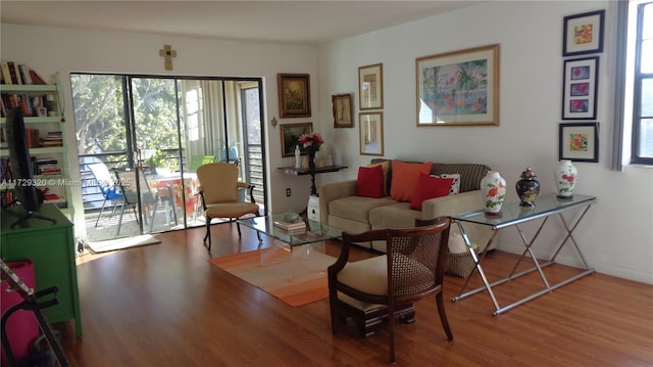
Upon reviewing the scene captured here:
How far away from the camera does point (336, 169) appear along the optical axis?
22.2 feet

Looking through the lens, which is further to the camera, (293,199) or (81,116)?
(293,199)

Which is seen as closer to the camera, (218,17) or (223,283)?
(223,283)

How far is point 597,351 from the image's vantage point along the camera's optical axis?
112 inches

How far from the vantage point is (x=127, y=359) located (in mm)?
2945

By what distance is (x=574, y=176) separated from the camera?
4.00m

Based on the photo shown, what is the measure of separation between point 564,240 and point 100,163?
195 inches

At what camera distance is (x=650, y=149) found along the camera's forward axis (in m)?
3.89

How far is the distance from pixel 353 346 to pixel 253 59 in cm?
463

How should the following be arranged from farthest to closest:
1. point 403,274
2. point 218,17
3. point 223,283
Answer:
1. point 218,17
2. point 223,283
3. point 403,274

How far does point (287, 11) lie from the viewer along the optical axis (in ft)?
16.0

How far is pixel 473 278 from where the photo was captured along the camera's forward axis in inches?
163

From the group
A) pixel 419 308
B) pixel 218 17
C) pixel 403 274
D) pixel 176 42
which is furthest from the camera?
pixel 176 42

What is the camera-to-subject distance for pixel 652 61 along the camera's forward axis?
12.5 ft

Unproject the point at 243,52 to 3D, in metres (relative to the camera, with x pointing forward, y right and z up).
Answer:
(6.57, -1.09, 1.72)

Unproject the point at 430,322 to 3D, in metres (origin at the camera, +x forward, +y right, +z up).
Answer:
(3.31, 0.69, -0.92)

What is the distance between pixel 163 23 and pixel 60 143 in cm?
164

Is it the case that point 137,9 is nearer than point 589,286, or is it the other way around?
point 589,286

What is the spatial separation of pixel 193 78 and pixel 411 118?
2.78 metres

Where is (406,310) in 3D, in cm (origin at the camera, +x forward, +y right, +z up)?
(327, 52, -83)

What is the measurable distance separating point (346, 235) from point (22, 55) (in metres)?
4.25

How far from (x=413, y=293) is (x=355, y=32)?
4.13 meters

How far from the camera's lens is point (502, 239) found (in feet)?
16.2
